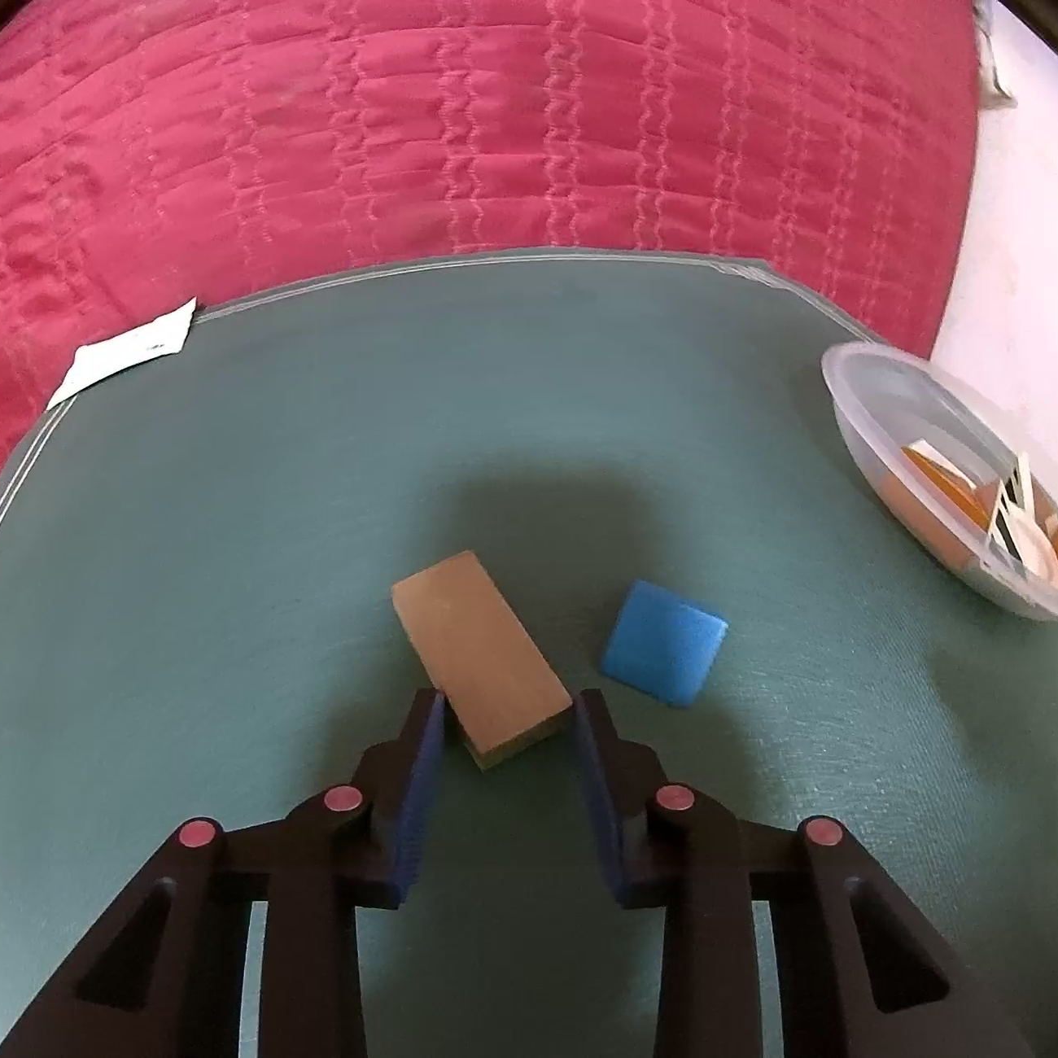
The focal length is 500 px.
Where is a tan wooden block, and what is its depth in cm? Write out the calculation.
Position in the image: (508, 699)
Edges: (432, 681), (524, 629)
Size in pixels = sqrt((524 - 432)^2 + (681 - 629)^2) = 106 px
True size ≈ 2.8 cm
Distance from the camera = focal length * true size / size in pixels = 500 * 2.8 / 106 = 13.2 cm
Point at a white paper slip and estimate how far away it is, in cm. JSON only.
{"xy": [159, 336], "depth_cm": 31.8}
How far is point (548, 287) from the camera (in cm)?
34.8
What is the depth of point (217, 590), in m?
0.159
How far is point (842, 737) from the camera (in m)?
0.125
